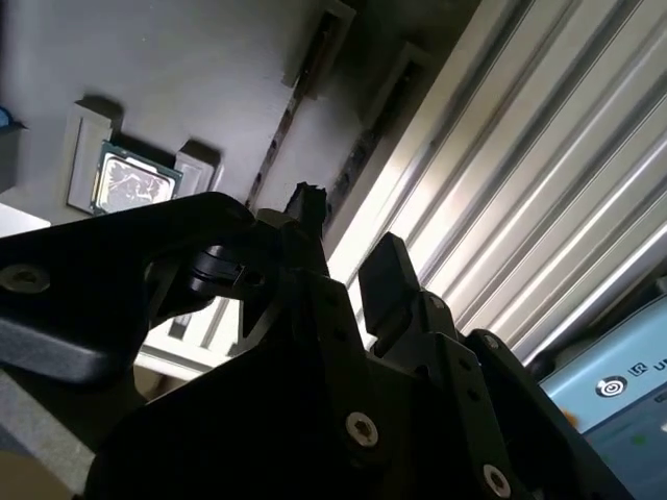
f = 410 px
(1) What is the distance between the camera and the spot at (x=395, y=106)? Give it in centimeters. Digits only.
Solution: 16.9
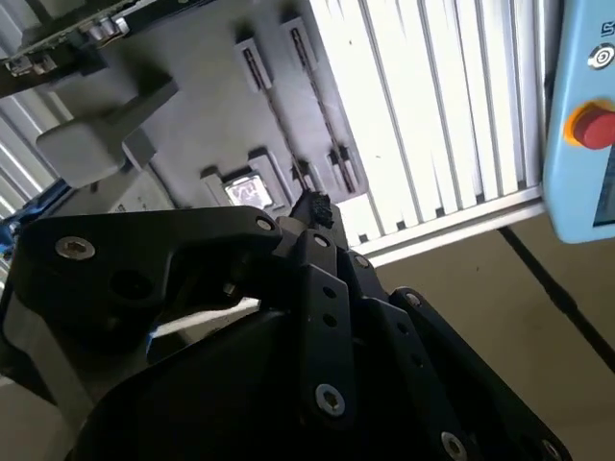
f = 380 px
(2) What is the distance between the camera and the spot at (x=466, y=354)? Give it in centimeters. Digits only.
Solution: 9.7
